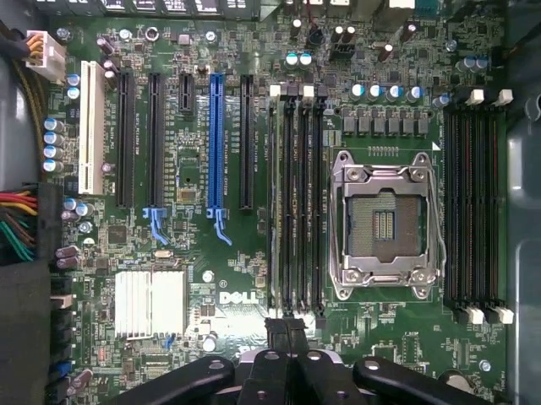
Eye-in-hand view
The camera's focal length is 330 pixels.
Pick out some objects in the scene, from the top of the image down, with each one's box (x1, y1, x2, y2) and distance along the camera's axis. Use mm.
- green computer motherboard: [51, 11, 506, 403]; 227 mm
- cylindrical capacitor: [290, 19, 302, 39]; 221 mm
- cylindrical capacitor: [400, 23, 417, 42]; 224 mm
- cylindrical capacitor: [331, 26, 344, 43]; 222 mm
- cylindrical capacitor: [96, 37, 114, 56]; 217 mm
- cylindrical capacitor: [378, 44, 393, 62]; 223 mm
- cylindrical capacitor: [455, 57, 476, 73]; 230 mm
- white PCI slot: [79, 61, 105, 195]; 212 mm
- black PCIe slot: [116, 72, 135, 208]; 219 mm
- blue PCIe slot: [206, 73, 232, 246]; 218 mm
- black PCIe slot: [147, 73, 165, 208]; 220 mm
- black PCIe slot: [239, 75, 254, 210]; 227 mm
- cylindrical capacitor: [385, 85, 402, 102]; 226 mm
- cylindrical capacitor: [406, 86, 422, 104]; 227 mm
- cylindrical capacitor: [44, 117, 65, 132]; 216 mm
- cylindrical capacitor: [44, 131, 64, 146]; 216 mm
- cylindrical capacitor: [42, 159, 63, 173]; 215 mm
- multicolored cable bundle: [0, 189, 37, 262]; 191 mm
- cylindrical capacitor: [75, 202, 95, 216]; 216 mm
- cylindrical capacitor: [55, 245, 80, 259]; 217 mm

